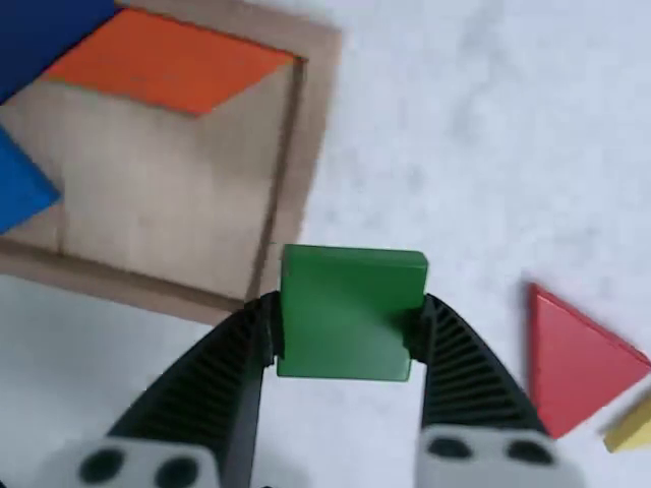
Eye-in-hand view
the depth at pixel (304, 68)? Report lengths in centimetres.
13.7 centimeters
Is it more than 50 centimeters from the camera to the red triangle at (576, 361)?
no
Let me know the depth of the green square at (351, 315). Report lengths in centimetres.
12.1 centimeters
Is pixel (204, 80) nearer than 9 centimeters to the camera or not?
no
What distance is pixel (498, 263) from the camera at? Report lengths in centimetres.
17.3 centimeters
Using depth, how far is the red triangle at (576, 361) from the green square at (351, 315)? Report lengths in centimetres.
11.6 centimeters
